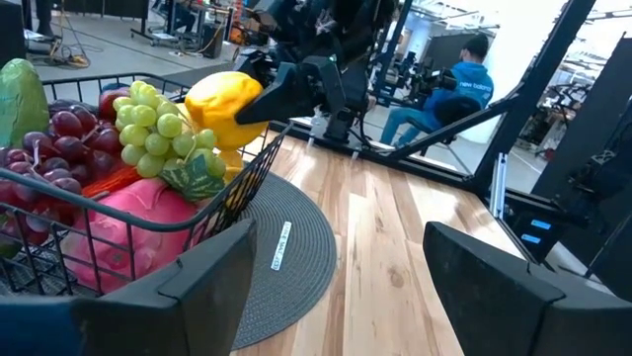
In the wrist camera image, the vertical offset of the small white label from the gripper's pointing line is 15.2 cm down.
Relative to the jaws, the side-to-side position of the pink dragon fruit is 14.3 cm to the left.
In this image, the small white label sits on the gripper's left.
The z-distance from the camera to the pink dragon fruit is 24.4 cm.
